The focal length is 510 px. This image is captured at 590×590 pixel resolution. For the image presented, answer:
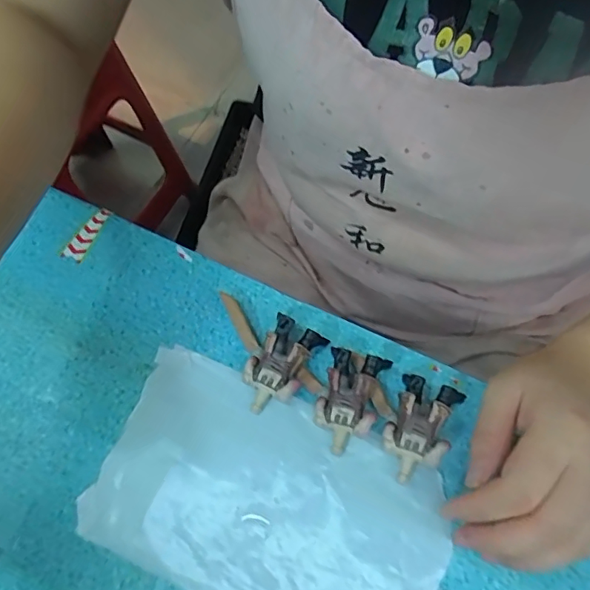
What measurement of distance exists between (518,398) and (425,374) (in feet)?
0.204

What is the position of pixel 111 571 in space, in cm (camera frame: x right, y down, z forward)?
(-10.0, 15.2, 27.8)

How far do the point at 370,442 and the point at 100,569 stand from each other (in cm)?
16.6

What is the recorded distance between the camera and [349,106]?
0.837 feet

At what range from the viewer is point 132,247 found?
1.189 ft

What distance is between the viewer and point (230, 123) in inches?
48.45

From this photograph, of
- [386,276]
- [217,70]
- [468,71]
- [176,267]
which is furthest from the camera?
[217,70]

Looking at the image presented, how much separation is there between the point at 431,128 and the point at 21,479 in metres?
0.300

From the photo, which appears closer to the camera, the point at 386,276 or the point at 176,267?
the point at 176,267

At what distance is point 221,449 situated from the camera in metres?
0.302

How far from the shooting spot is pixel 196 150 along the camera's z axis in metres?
1.331

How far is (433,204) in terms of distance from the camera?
28.3cm

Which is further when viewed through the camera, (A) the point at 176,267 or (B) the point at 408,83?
(A) the point at 176,267

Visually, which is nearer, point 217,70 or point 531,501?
point 531,501

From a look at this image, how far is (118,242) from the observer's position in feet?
1.197

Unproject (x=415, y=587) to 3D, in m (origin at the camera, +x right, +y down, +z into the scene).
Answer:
(0.063, 0.154, 0.268)

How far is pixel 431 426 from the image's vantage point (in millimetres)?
286

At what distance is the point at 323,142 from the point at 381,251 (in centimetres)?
10.5

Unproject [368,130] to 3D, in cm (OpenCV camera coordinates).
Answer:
(3.7, -8.4, 26.0)

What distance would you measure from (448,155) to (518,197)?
41 millimetres

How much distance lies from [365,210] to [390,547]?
20.4 centimetres

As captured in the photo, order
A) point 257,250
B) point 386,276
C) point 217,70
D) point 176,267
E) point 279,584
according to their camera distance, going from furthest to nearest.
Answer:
point 217,70 > point 257,250 > point 386,276 > point 176,267 > point 279,584

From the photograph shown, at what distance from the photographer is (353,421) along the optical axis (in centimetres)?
29.1
